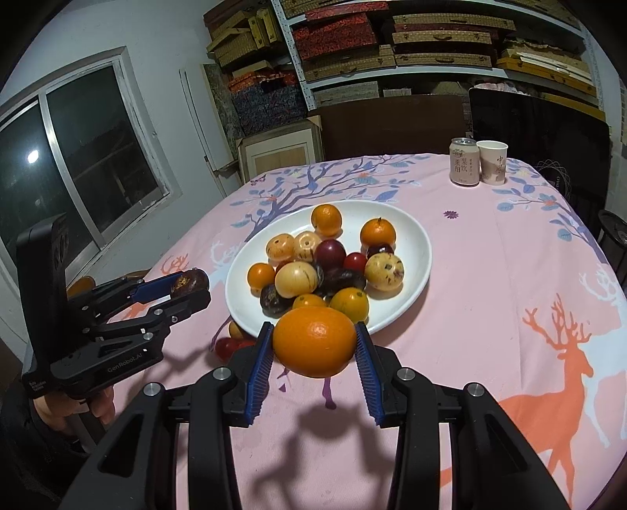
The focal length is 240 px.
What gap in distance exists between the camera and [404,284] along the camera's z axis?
250mm

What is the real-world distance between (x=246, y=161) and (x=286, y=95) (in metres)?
0.542

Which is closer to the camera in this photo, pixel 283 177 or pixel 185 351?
pixel 185 351

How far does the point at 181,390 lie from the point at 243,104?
189.0 cm

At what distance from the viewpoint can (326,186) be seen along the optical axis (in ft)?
1.790

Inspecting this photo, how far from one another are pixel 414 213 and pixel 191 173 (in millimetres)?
1456

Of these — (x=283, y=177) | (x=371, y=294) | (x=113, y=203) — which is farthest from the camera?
(x=113, y=203)

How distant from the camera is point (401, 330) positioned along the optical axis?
0.222 meters

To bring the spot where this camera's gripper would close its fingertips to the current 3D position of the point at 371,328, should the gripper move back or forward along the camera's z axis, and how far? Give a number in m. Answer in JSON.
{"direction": "forward", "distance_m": 0.064}

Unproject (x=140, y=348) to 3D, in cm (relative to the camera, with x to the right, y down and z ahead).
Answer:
(-10.3, 4.8, 11.0)

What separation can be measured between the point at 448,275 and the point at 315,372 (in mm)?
221

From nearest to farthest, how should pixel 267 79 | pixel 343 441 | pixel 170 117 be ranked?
pixel 343 441, pixel 170 117, pixel 267 79

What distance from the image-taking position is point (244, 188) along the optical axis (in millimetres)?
691

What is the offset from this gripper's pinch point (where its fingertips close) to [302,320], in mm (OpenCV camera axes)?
(-7, -12, -21)

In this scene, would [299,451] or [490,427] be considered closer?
[490,427]

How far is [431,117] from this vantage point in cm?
98.9

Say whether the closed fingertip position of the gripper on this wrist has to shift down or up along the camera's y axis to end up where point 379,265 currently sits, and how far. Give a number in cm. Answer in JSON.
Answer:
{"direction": "up", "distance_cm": 3.9}

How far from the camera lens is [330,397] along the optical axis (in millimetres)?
190

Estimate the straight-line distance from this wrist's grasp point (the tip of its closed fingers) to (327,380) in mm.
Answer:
101

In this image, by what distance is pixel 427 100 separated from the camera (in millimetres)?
938

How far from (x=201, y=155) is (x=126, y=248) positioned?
77.4 centimetres

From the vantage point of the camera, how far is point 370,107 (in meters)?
1.096

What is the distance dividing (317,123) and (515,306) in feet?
4.547

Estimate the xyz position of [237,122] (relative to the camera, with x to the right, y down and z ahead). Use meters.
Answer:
(-0.587, -1.099, 1.521)

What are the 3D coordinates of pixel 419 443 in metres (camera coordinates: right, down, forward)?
(0.028, 0.046, 0.047)

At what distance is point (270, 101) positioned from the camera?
1.342 m

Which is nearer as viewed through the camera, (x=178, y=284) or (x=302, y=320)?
(x=302, y=320)
